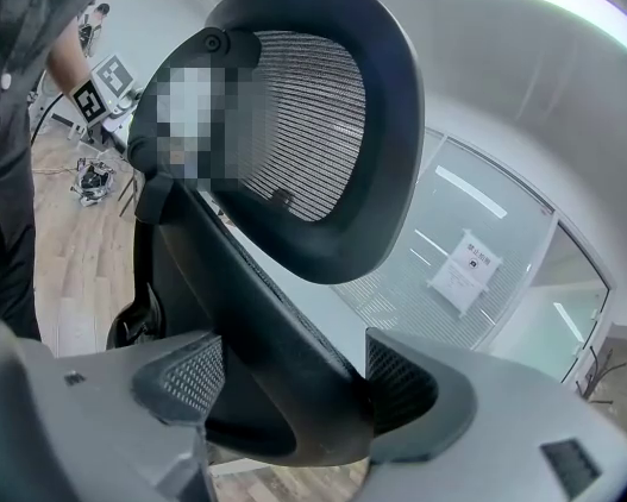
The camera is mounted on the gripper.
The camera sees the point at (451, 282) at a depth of 42.4 in.
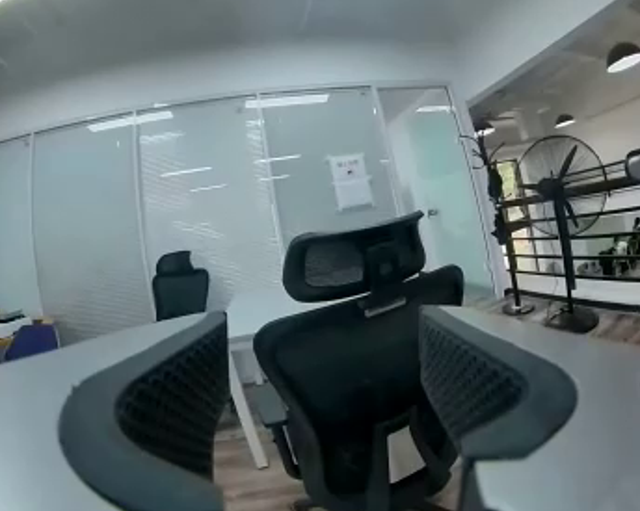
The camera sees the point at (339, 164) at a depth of 90.0 in.
